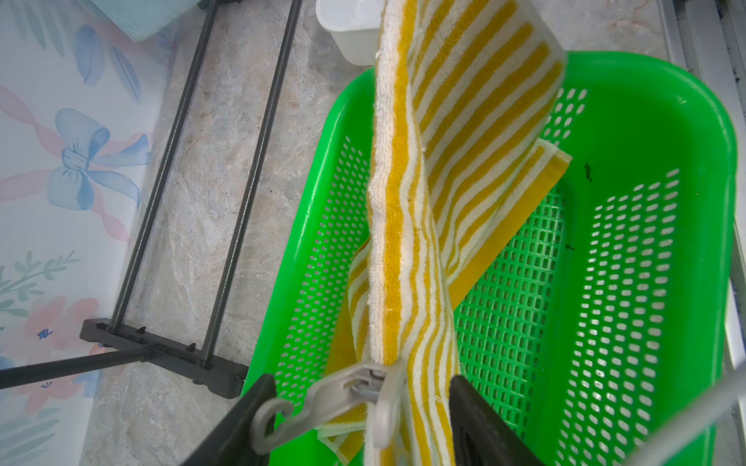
**Which way — left or right — should the gripper slide to avoid the green basket at (589, 319)?
(A) left
(B) right**
(A) left

**in this photo, which way does the green basket at (589, 319) have to slide to end up at the yellow towel at (470, 66): right or left?
(A) right
(B) left**
(B) left

**In the frame, which way do you look from the green basket at (589, 319) to find the yellow towel at (470, 66): down or up?
(A) up
(B) down**
(A) up

